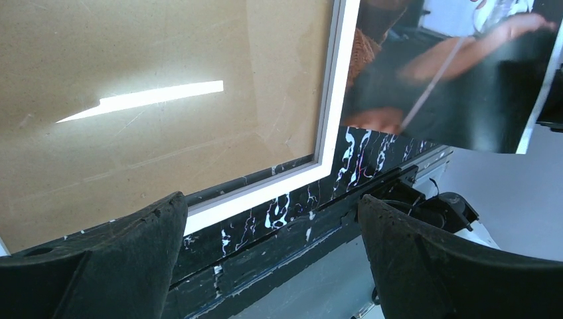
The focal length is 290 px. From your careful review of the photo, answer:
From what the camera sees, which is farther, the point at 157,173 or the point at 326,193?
the point at 326,193

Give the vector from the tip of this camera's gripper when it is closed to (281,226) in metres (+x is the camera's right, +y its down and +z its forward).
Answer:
(0.009, 0.074, 0.258)

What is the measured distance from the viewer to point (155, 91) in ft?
0.704

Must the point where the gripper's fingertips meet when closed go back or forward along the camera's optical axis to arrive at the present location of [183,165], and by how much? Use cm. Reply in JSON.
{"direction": "forward", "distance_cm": 10.9}

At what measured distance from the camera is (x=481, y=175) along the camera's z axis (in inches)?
28.33

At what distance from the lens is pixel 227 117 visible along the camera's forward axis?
0.265 metres

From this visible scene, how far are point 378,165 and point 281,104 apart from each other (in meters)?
0.289

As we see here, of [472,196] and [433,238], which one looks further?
[472,196]

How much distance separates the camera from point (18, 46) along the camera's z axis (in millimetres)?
159

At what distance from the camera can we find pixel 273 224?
392mm

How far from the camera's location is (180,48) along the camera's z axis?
8.39 inches

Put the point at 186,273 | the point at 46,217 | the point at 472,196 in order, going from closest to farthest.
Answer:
the point at 46,217 → the point at 186,273 → the point at 472,196

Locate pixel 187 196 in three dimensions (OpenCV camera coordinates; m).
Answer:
(-0.085, 0.033, 0.276)

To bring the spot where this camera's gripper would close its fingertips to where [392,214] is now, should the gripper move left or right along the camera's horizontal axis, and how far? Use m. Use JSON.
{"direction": "right", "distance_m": 0.046}

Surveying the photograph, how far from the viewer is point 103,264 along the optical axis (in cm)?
7.7

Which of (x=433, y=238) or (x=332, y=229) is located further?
(x=332, y=229)

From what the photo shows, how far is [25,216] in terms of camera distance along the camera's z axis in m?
0.197

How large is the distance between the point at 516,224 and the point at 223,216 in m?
0.758

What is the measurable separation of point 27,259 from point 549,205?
0.874 meters

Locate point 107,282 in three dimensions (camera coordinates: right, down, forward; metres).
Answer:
(-0.047, 0.033, 0.078)

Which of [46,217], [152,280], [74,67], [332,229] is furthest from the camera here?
[332,229]

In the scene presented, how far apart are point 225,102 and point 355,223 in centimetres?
40.6

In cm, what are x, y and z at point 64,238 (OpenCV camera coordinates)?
(-16.4, 5.8, 21.9)

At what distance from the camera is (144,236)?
100mm

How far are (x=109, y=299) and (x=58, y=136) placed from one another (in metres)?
0.157

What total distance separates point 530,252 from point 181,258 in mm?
817

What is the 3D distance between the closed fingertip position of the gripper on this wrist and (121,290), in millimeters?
80
